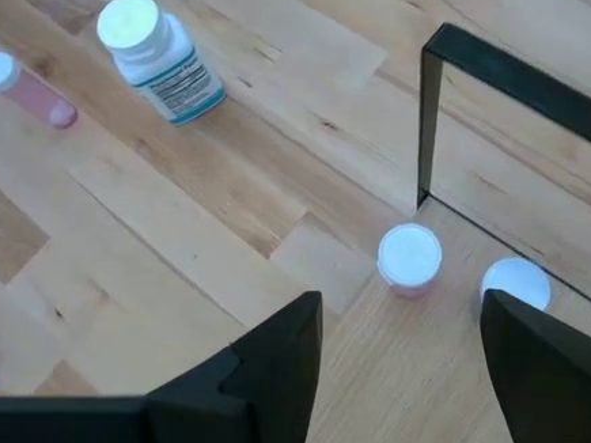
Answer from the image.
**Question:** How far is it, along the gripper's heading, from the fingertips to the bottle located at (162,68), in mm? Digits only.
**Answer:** 203

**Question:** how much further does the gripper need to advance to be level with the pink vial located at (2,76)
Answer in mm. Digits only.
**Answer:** 211

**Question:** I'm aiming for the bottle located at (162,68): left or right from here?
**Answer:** left

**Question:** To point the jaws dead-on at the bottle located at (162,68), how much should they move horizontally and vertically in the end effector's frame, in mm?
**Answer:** left by 138, up by 57

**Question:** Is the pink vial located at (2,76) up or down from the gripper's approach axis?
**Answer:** up

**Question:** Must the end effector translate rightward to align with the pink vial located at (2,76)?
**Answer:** no

